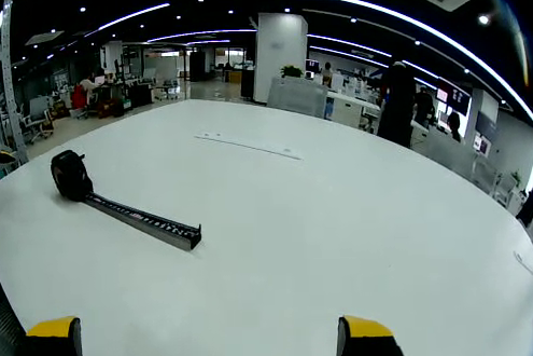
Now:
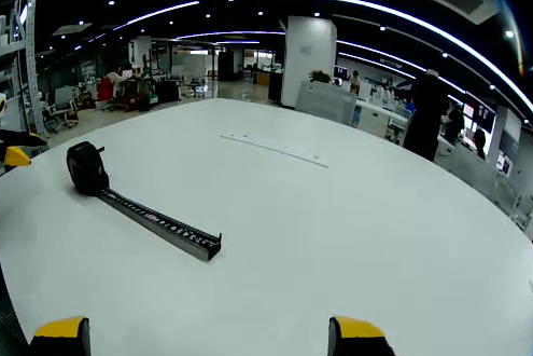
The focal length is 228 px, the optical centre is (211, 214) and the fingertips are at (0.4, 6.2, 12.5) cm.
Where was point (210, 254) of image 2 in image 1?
[192, 244]
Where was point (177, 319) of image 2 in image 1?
[167, 313]
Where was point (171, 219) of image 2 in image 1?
[154, 216]
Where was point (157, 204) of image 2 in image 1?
[140, 204]
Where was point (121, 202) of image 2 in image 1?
[106, 204]
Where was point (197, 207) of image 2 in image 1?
[177, 204]
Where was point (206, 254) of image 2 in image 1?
[188, 244]
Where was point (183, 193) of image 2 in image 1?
[163, 192]
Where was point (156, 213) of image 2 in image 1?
[140, 211]
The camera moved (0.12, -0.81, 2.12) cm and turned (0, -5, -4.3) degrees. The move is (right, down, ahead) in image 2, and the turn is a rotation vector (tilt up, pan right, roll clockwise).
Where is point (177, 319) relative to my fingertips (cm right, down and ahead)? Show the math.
Match in image 1: (167, 313)
Lens distortion: too large to triangulate
Depth ≈ 19.2 cm
Right of the camera ≈ -3.1 cm
Down from the camera ≈ 9.7 cm
Offset = (right, down, depth) - fingertips = (-3.1, 9.7, 19.2) - (0.4, 6.2, 12.5) = (-3.5, 3.5, 6.7) cm
Would closing now pinch that exact spot? no
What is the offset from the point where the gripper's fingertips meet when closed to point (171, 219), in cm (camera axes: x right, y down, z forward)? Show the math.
Match in image 1: (154, 216)
Lens distortion: small
Without the rotation = (154, 216) rotated by (0, 5, 4.3) degrees = (175, 212)
Disparity in y = 212 - 219 = -7 px, too small to triangulate
Depth ≈ 29.0 cm
Right of the camera = (x - centre x) * depth / focal length = (171 - 211) * 29.0 / 228 = -5.1 cm
Down from the camera = (y - centre y) * depth / focal length = (219 - 214) * 29.0 / 228 = 0.6 cm
Offset = (right, down, depth) - fingertips = (-5.1, 0.6, 29.0) - (0.4, 6.2, 12.5) = (-5.5, -5.6, 16.5) cm
Would closing now pinch that exact spot? no
